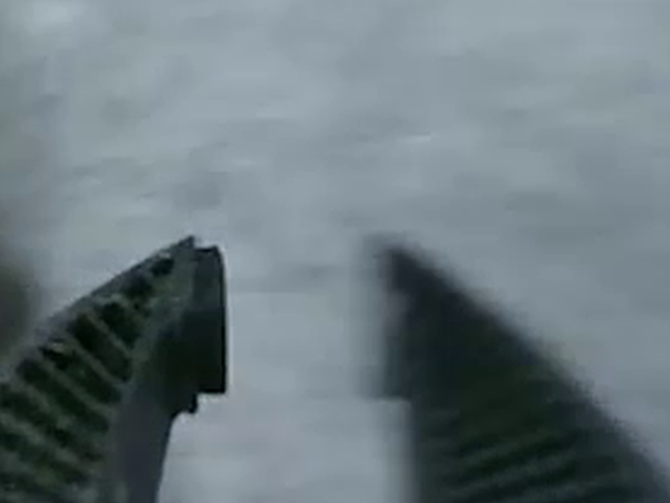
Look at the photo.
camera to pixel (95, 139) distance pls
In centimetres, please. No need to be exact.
Depth: 26 cm.
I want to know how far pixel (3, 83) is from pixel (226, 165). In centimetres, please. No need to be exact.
About 6 cm apart.
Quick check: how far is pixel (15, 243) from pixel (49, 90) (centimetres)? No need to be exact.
About 4 cm apart.
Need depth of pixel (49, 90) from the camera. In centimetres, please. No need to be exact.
About 26 cm.
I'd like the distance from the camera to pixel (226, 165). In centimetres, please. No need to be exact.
The depth is 26 cm.
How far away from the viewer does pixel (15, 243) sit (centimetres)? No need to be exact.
It's about 25 cm away.
